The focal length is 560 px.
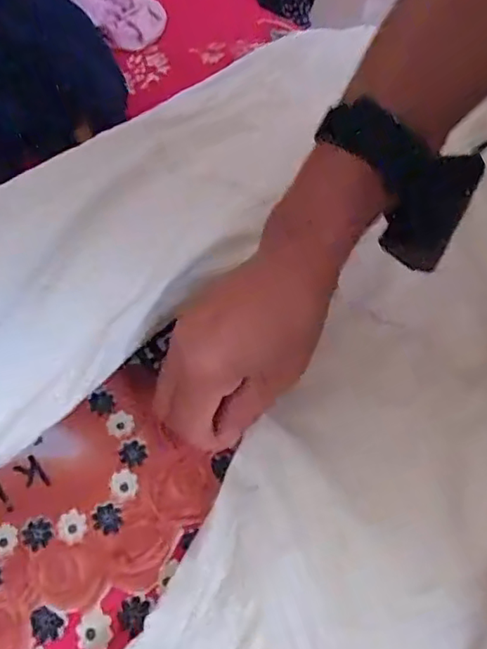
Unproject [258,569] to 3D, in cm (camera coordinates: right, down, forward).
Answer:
(0.7, 12.7, 30.9)

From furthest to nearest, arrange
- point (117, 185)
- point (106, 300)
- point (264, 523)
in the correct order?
point (117, 185) → point (106, 300) → point (264, 523)

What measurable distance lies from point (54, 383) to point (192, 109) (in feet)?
0.991

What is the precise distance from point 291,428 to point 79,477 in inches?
5.32

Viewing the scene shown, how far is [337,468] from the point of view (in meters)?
0.345

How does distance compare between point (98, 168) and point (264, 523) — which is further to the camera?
point (98, 168)

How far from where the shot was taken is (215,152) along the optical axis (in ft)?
1.523

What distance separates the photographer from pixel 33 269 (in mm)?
361

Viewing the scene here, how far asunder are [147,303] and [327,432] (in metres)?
0.138

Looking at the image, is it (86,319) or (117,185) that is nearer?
(86,319)

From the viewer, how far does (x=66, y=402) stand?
1.087 ft

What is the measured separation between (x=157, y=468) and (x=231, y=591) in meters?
0.087

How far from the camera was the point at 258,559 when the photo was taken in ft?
1.025

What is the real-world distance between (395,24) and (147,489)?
0.303 m

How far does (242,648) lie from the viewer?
0.952 feet

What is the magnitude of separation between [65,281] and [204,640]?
8.66 inches

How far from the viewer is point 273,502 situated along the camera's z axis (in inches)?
13.08

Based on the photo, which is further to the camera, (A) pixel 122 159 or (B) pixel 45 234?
(A) pixel 122 159

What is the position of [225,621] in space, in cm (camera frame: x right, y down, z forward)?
(-1.0, 14.7, 29.7)

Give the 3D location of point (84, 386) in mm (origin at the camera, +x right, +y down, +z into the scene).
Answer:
(-96, 37, 335)

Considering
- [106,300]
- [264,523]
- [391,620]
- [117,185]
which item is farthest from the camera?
[117,185]

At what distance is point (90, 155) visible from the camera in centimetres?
42.9

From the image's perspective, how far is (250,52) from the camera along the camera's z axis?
57.8 cm
